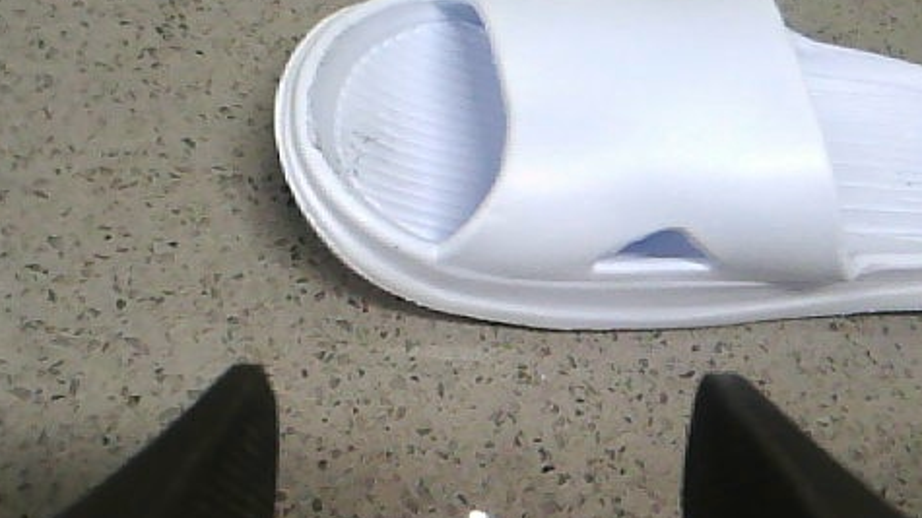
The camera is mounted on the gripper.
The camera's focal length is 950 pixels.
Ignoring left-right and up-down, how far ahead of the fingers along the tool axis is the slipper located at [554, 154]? 0.103 meters.
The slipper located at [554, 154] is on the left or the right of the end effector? Right.
